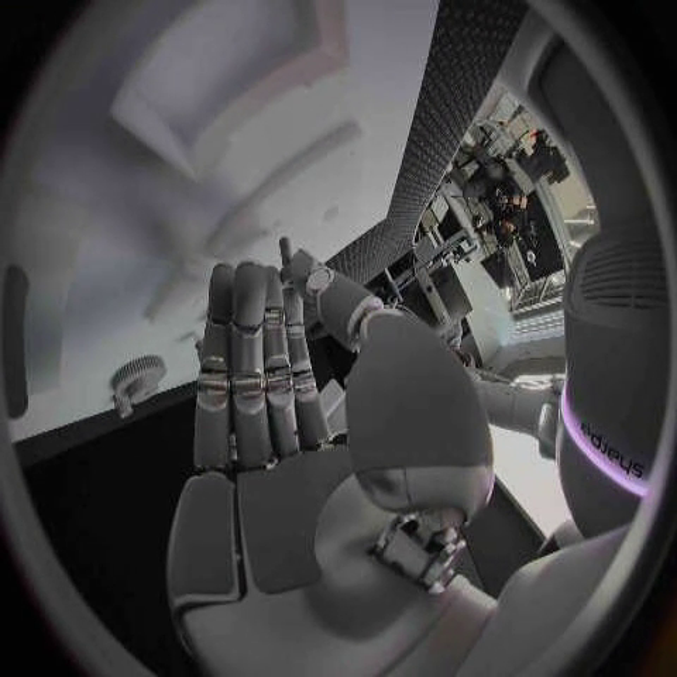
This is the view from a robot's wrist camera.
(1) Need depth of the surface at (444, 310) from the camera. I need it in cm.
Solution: 114.3
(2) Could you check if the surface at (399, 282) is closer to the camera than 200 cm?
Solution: yes
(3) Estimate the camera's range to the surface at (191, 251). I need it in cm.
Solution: 9.1
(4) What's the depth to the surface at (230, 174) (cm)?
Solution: 7.1
